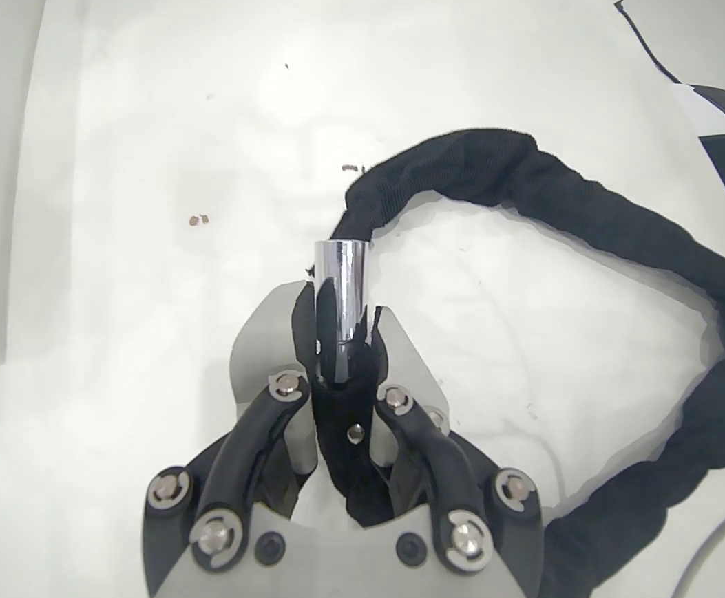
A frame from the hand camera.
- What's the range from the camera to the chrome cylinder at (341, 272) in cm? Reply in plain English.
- Approximately 11.8 cm.
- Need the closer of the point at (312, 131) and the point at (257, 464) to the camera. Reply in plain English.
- That would be the point at (257, 464).
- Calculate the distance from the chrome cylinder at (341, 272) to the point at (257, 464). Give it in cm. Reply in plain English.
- Estimated: 6.8 cm.
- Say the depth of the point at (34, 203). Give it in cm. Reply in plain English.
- Its depth is about 15.4 cm.
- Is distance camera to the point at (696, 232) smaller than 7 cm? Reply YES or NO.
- NO
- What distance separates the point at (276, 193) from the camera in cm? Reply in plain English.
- Depth: 16.3 cm.
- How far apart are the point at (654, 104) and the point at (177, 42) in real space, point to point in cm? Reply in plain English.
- Somewhere around 28.7 cm.
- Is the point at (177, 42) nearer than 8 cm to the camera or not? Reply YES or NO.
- NO
